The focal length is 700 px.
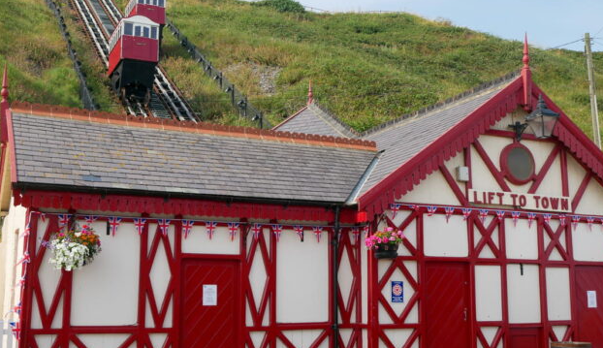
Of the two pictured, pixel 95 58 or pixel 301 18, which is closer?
pixel 95 58

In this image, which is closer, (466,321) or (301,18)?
(466,321)

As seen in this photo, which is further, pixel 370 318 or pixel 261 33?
pixel 261 33

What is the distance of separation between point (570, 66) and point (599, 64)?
14.3 meters

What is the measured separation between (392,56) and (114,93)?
3045 cm

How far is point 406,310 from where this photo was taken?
1326 centimetres

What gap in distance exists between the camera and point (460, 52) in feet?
210

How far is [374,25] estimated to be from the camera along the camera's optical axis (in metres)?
73.1

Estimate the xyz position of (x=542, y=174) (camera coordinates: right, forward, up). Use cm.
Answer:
(523, 1515, 0)

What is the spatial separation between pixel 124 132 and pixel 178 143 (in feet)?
3.51

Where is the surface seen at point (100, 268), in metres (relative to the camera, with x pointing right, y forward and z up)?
(-3.31, 11.46, -1.55)

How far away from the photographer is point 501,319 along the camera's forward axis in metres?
14.1

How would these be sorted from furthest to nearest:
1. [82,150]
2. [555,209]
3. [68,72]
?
[68,72], [555,209], [82,150]

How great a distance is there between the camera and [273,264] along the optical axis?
12.9 metres

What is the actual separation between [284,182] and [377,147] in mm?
3873

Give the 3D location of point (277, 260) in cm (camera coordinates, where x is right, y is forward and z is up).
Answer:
(-44, 1296, -160)

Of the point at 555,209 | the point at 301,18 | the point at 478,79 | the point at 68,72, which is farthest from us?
the point at 301,18

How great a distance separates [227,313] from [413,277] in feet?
12.0

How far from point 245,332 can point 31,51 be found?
1307 inches

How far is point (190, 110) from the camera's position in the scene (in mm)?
36659

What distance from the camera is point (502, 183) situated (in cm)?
1466

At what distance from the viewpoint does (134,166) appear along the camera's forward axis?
40.7ft

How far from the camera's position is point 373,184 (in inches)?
536
